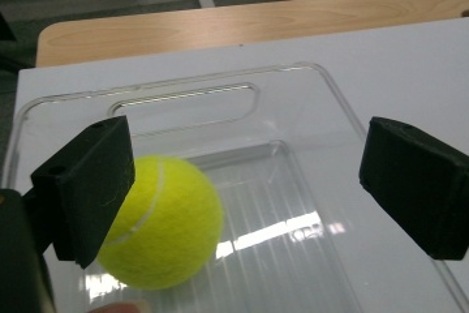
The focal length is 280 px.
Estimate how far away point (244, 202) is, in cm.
19.5
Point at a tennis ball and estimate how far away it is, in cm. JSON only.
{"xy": [163, 236], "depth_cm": 11.9}
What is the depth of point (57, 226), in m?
0.068
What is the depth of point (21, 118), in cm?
13.2
